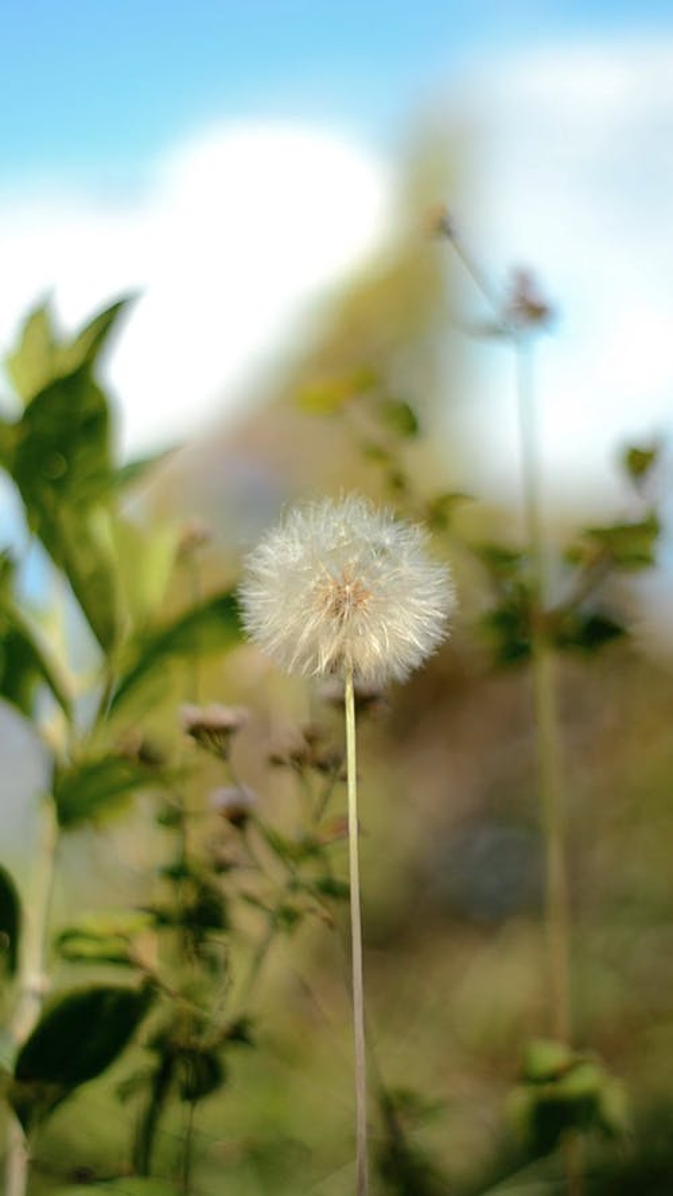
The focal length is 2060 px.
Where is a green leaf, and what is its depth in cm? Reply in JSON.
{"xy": [72, 491], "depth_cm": 51.0}
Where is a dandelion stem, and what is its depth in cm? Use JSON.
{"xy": [357, 949], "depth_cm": 37.2}
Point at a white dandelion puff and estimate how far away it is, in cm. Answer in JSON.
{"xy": [345, 592], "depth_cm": 42.0}
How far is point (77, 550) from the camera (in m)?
0.494
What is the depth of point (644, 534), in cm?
52.3
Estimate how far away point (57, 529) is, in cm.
48.8
